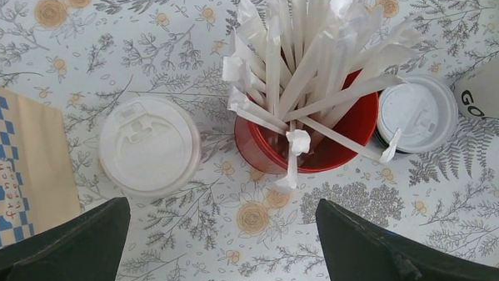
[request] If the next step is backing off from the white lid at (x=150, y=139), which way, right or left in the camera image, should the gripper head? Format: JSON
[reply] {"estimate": "right"}
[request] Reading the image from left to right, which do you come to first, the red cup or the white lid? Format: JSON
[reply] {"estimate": "the white lid"}
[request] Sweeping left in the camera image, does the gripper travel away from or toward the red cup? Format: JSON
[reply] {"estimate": "away from"}
